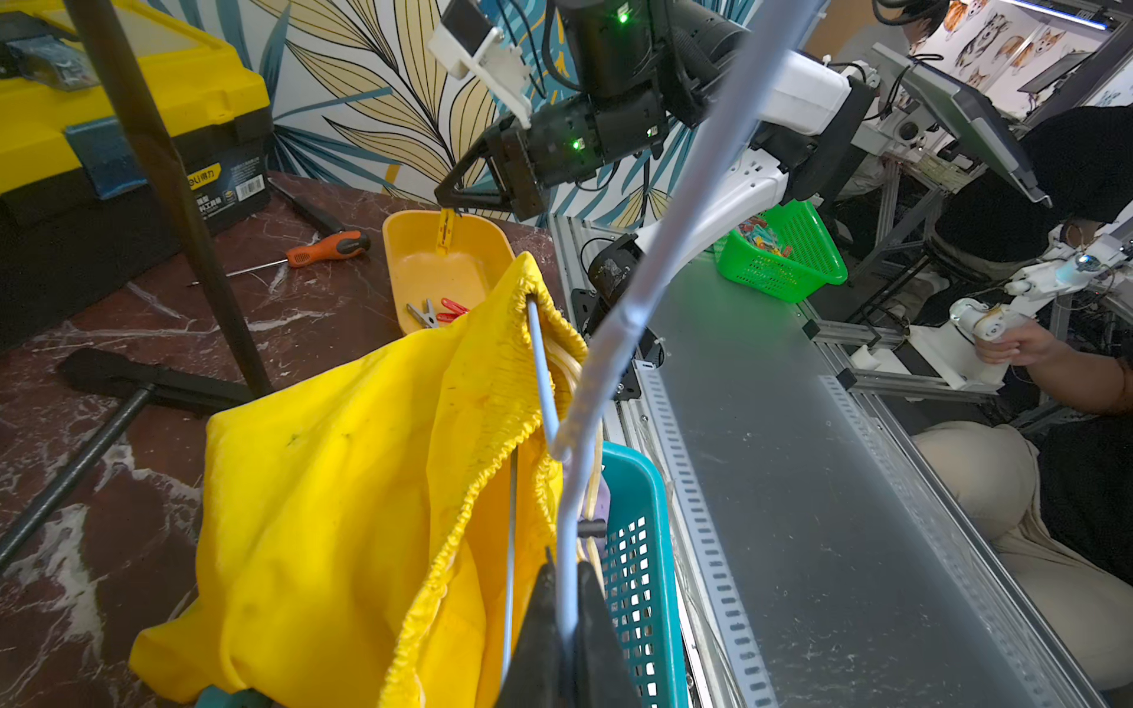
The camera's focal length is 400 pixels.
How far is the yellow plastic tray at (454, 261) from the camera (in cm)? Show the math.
Real size: about 17.1 cm
Edges: (390, 275), (511, 249)
Size in the image = sqrt((511 - 390)^2 + (275 - 249)^2) = 124 px
Depth = focal length * real size / size in the image = 400 * 17.1 / 124 = 55.2 cm
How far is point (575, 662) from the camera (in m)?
0.07
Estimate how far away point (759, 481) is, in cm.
52.0
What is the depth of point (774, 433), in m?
0.58
